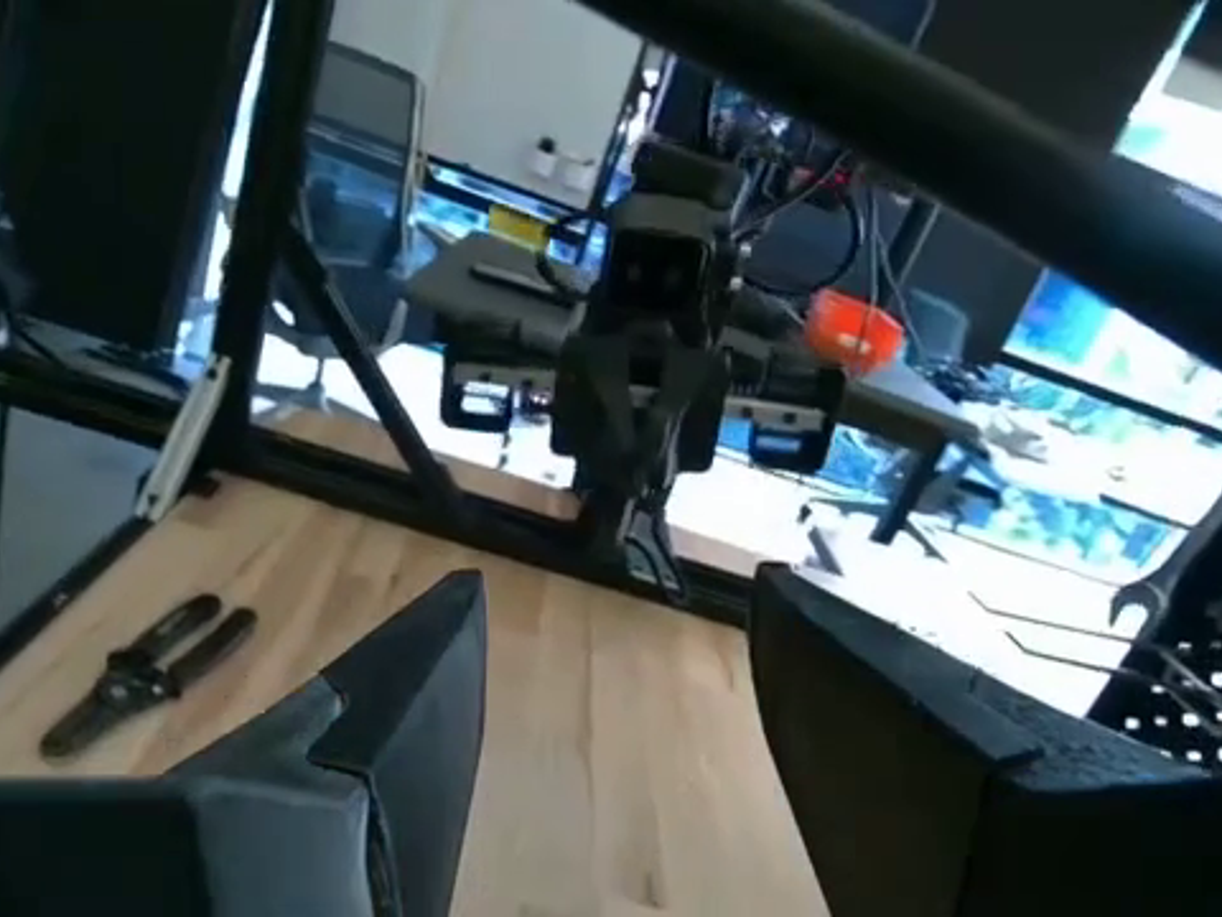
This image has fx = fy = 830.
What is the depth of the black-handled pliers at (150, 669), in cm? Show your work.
Real span: about 14.8 cm
Opposite edges: (41, 747), (236, 609)
Span in pixels = sqrt((236 - 41)^2 + (747 - 609)^2) = 239 px
Distance from the camera = focal length * real span / span in pixels = 830 * 14.8 / 239 = 51.4 cm
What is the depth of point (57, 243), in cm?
249.6
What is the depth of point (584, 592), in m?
0.76
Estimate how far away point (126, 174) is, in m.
2.42
